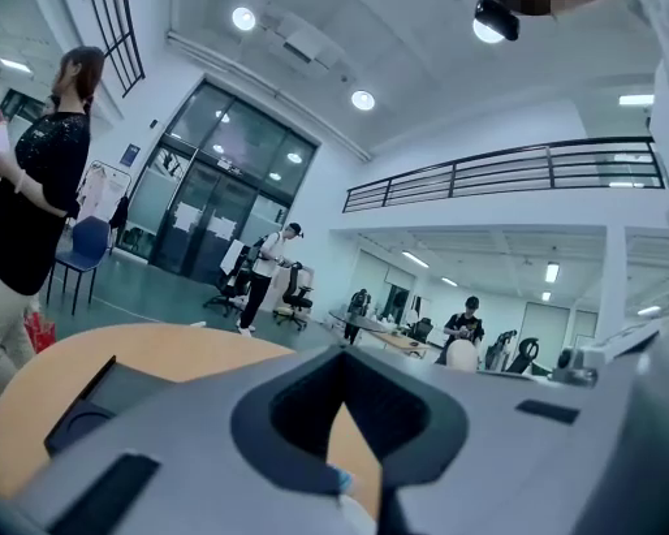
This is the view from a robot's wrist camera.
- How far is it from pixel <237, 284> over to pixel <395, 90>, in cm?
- Just about 475.3 cm.
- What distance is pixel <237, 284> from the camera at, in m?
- Roughly 2.745 m from the viewpoint.
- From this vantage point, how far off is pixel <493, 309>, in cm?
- Pixel <493, 309> sits about 461.8 cm away.
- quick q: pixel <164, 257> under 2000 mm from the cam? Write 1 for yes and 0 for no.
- 0
